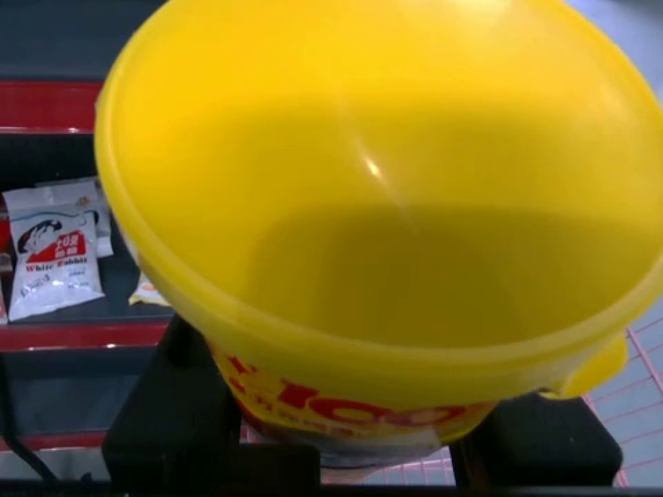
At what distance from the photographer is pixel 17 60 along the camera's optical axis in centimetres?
34.3

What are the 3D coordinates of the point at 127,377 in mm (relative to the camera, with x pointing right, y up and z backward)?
(-465, -295, -991)

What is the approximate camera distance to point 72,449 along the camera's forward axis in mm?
944

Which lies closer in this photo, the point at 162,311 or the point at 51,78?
the point at 51,78

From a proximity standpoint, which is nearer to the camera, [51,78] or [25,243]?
[51,78]

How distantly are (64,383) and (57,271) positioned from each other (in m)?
0.451

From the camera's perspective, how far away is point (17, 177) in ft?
2.559

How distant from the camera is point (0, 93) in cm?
33.5

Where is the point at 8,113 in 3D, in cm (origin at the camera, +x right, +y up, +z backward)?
(-25.9, 10.8, -34.3)

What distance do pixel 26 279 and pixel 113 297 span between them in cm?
13.0

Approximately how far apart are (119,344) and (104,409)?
0.390m

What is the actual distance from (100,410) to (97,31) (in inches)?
33.26

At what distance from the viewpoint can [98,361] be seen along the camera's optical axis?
3.299 feet

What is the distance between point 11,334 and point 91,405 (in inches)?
15.31

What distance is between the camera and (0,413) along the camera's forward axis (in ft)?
2.990

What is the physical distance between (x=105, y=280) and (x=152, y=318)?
0.105 m

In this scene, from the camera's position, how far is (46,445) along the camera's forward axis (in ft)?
3.019

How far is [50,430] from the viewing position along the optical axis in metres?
0.923

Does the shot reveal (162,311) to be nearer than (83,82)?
No

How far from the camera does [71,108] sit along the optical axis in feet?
1.144

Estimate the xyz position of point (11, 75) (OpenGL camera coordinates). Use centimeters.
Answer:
(-24.9, 13.5, -33.4)
